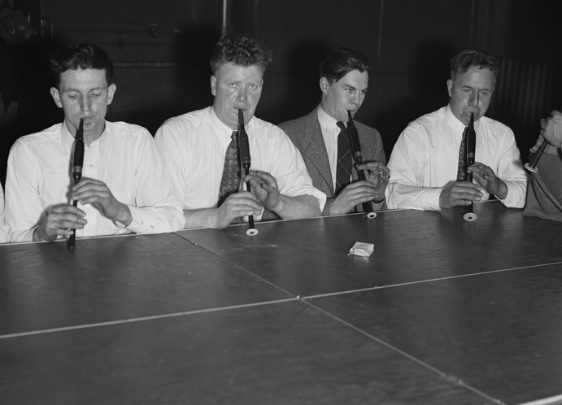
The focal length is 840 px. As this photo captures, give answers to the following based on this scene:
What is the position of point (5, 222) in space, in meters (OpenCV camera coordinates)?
(-0.97, 0.07, 2.93)

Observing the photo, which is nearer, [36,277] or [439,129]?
[36,277]

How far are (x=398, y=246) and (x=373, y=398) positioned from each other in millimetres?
1070

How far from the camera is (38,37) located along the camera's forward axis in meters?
5.16

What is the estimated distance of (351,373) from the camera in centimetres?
171

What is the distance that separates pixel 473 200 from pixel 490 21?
14.1 feet

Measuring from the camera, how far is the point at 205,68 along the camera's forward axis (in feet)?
19.4

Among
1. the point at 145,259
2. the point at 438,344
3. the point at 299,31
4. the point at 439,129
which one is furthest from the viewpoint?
the point at 299,31

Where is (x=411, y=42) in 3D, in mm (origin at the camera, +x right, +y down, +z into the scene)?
(1066, -1301, 6853)

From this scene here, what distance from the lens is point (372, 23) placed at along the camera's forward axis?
6654 mm

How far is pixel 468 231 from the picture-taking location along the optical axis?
9.44ft

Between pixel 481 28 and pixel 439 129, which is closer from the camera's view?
pixel 439 129

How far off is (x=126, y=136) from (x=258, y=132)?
58 centimetres

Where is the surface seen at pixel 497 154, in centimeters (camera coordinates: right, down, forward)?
(99, -22, 387)

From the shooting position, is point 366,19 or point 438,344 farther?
point 366,19

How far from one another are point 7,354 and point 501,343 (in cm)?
106

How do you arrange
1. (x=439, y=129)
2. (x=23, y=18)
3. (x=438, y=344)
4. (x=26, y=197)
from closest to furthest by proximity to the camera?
(x=438, y=344) → (x=26, y=197) → (x=439, y=129) → (x=23, y=18)

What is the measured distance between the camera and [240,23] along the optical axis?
6099 millimetres

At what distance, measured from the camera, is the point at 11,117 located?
479cm

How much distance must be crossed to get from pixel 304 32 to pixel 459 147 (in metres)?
2.80

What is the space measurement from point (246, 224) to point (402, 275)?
2.17 feet

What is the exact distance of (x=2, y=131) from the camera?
4700mm

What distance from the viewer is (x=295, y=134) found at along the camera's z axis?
147 inches
